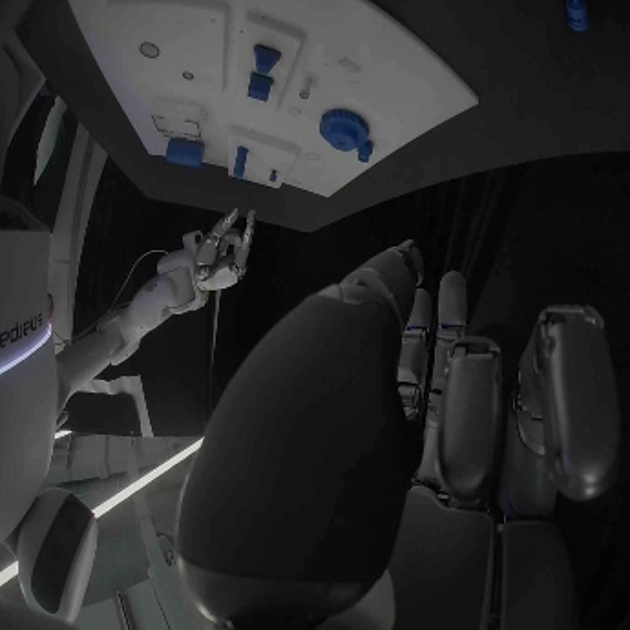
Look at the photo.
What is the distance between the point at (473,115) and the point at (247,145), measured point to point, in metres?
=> 0.300 m
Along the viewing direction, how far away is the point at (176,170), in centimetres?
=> 50.7 cm
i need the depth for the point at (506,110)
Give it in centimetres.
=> 16.5 cm
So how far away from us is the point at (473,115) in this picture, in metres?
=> 0.195 m
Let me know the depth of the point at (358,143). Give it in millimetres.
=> 286 mm
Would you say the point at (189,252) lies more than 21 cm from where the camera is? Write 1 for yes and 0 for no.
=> 1
